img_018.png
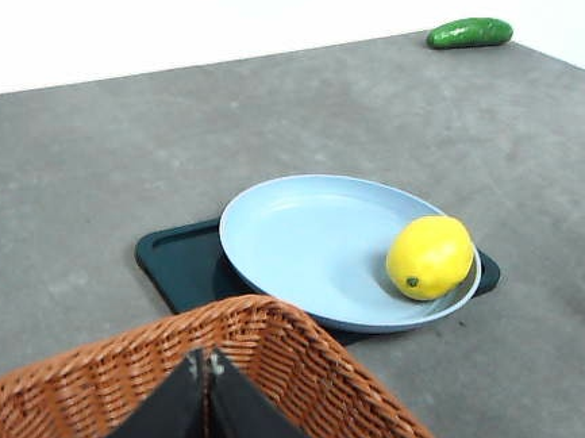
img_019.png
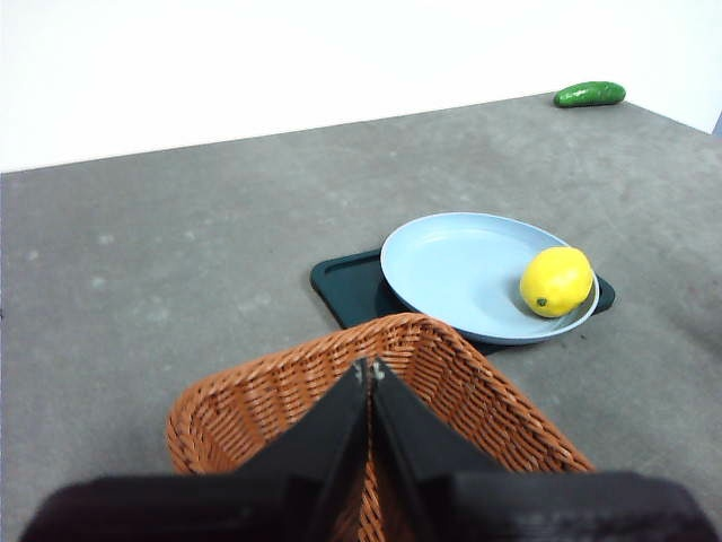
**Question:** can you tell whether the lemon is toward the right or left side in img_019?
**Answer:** Right.

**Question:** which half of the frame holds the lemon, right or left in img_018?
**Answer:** Right.

